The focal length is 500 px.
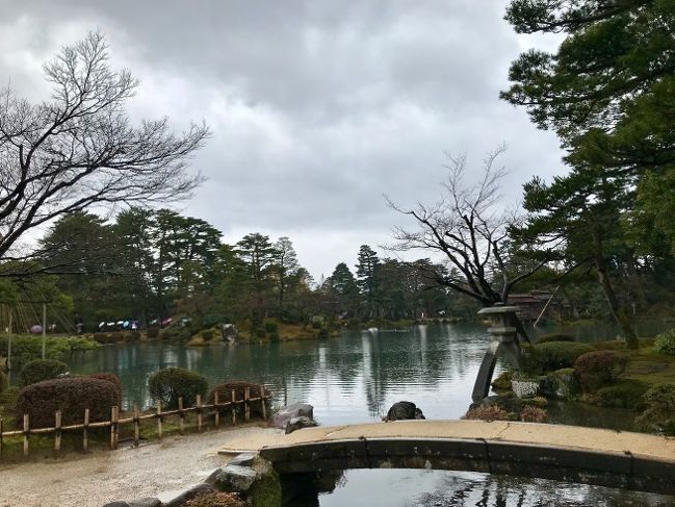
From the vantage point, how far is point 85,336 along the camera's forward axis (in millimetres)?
42039

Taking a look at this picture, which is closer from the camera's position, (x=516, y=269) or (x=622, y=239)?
(x=622, y=239)

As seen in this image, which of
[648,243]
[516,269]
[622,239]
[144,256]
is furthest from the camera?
[144,256]

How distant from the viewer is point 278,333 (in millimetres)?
45431

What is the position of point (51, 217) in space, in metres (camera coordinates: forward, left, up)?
(10.19, 5.81, 0.74)

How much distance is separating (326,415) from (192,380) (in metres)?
3.42

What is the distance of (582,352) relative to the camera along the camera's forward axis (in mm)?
14312

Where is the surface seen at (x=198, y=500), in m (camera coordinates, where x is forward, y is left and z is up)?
(5.32, 1.48, -2.62)

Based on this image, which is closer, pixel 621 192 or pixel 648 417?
pixel 648 417

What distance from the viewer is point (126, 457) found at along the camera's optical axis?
8113 millimetres

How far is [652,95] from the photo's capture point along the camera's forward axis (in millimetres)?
7451

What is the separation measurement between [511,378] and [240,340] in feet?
104

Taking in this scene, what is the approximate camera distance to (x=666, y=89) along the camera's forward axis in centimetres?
708

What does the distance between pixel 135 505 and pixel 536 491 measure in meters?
4.82

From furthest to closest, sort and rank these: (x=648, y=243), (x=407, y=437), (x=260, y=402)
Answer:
(x=648, y=243)
(x=260, y=402)
(x=407, y=437)

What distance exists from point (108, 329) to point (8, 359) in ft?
106

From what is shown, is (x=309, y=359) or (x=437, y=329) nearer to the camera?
(x=309, y=359)

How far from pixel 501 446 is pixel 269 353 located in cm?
2833

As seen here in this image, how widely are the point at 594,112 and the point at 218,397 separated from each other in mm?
11341

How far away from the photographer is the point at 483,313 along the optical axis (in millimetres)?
11871

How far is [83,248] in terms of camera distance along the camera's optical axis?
417 inches

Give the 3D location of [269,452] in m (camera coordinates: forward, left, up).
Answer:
(6.73, 0.91, -2.67)

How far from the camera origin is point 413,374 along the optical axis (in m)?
19.7
